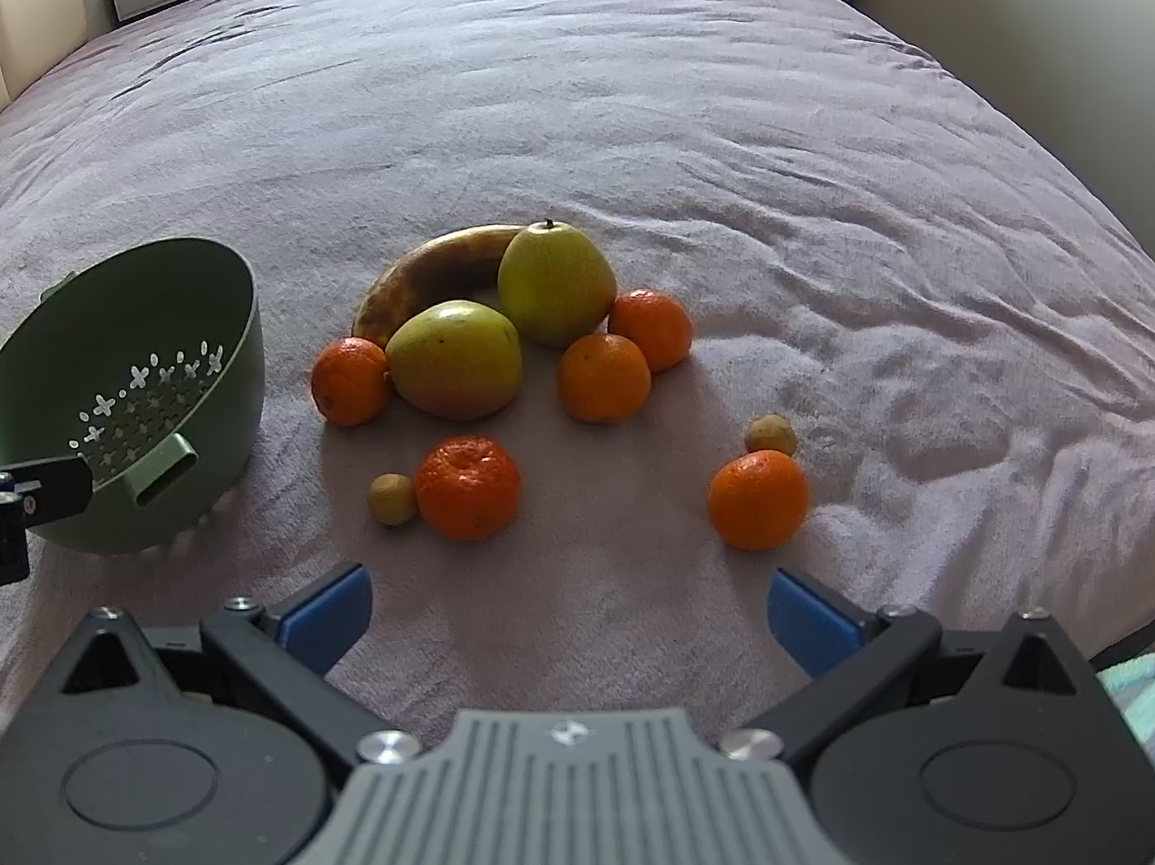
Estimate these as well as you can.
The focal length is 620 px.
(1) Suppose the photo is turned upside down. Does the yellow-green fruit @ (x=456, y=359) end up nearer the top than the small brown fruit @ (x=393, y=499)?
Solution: no
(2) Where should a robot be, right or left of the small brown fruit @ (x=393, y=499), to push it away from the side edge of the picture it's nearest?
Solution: left
